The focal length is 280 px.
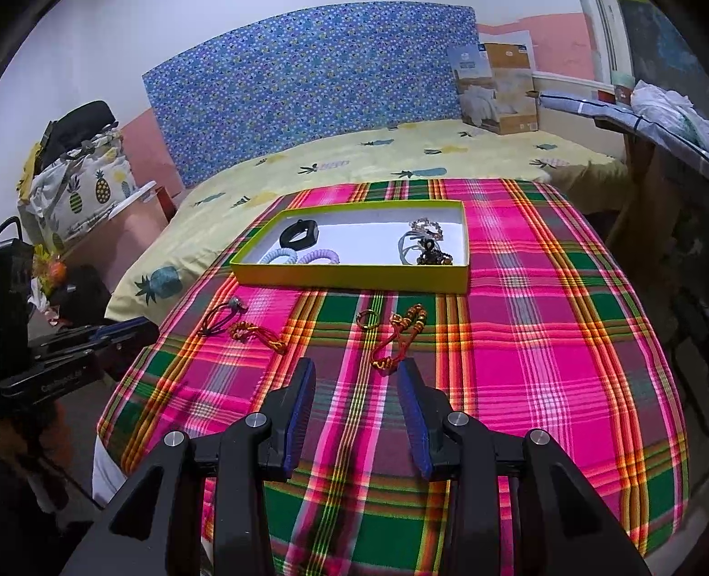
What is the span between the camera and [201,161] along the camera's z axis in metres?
1.32

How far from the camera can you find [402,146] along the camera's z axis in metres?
1.09

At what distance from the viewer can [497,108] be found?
1057mm

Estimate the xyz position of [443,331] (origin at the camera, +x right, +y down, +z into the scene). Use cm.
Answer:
(7.7, 3.7, 23.0)

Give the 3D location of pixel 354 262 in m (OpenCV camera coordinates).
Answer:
(0.001, -0.030, 0.330)

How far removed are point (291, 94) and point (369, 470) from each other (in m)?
1.61

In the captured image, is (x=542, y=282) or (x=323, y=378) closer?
(x=323, y=378)

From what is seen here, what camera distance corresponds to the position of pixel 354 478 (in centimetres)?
14.7

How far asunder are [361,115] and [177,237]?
1.17 m

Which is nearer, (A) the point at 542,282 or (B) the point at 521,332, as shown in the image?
(B) the point at 521,332

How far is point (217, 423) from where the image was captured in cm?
19.1

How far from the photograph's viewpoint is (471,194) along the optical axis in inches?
16.75

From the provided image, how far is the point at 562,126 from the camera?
37.56 inches

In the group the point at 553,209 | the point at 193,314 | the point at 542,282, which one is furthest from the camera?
the point at 553,209

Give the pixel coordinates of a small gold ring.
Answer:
(368, 319)

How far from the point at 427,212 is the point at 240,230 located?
504 mm

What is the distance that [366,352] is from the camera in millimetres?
230

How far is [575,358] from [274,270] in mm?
314
